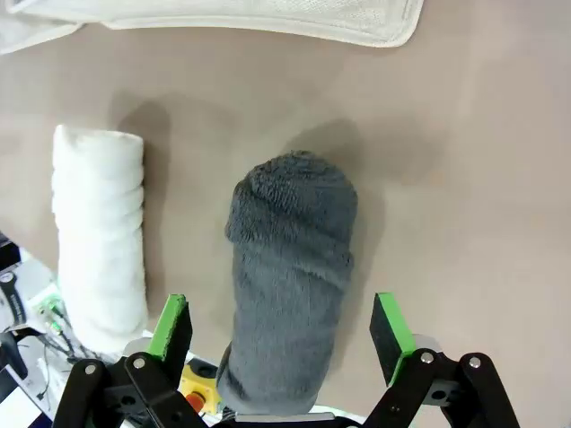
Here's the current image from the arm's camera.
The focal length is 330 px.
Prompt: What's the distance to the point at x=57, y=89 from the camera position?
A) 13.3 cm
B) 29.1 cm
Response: B

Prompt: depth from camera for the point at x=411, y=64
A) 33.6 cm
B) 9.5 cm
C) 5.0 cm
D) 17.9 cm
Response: D

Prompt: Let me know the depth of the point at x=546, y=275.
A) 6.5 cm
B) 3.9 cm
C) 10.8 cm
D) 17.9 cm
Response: D

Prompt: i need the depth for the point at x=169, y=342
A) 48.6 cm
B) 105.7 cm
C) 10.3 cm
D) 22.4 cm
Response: C

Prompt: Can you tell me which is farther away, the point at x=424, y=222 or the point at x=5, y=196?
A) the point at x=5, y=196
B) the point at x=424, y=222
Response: A

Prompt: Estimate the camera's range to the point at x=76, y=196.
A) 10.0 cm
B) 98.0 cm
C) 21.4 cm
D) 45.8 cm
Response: C

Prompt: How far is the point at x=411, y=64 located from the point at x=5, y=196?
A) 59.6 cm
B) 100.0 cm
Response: A

